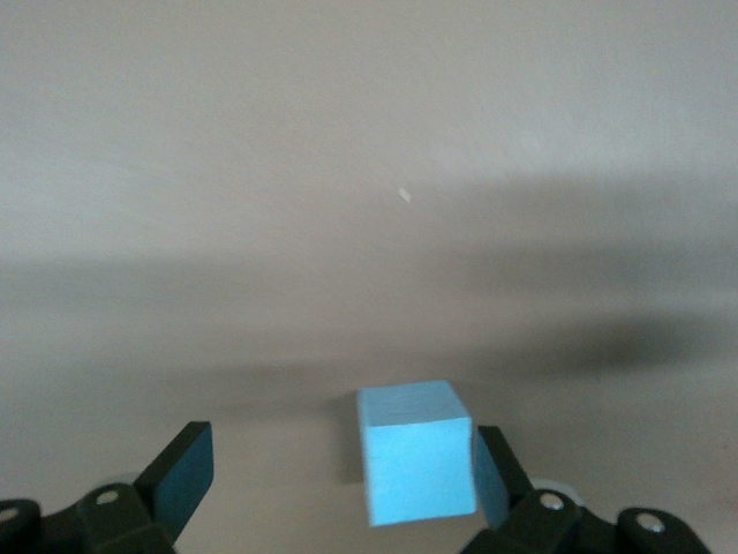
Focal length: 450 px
**Question:** Determine if the end effector, advanced 2 inches along its pointing direction, would still be short of the blue block at x=415, y=454. (Y/N)
**Answer:** Y.

**Question:** How much should the claw move across and up or down to aim at the blue block at x=415, y=454 in inches?
**Answer:** Roughly 1.3 inches to the right and 1.3 inches down.

